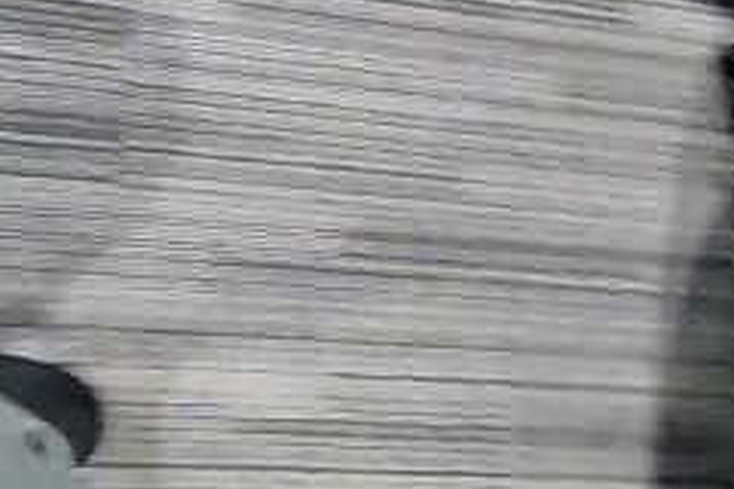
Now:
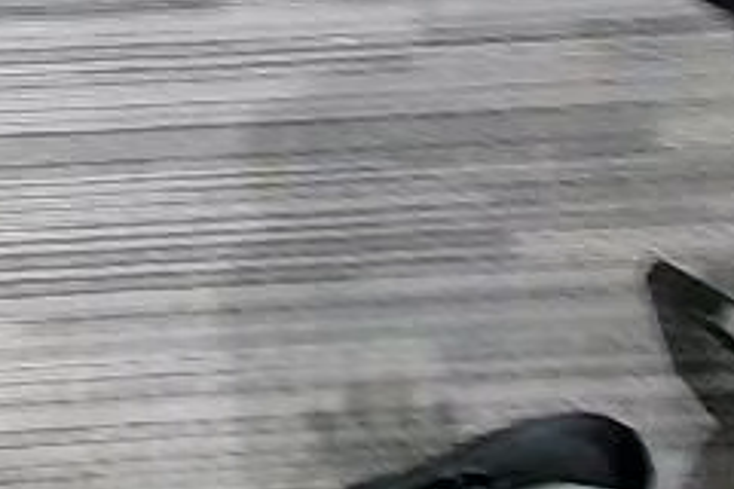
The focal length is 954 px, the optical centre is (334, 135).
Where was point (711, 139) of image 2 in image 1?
out of view
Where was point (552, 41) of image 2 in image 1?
out of view
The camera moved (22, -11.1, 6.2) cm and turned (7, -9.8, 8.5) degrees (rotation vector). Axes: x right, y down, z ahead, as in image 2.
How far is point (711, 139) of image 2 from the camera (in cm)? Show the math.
Same point in image 1: out of view, so can't triangulate
Depth by eye ≈ 56.8 cm
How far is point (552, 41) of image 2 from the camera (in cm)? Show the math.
Same point in image 1: out of view, so can't triangulate
Depth by eye ≈ 58.2 cm
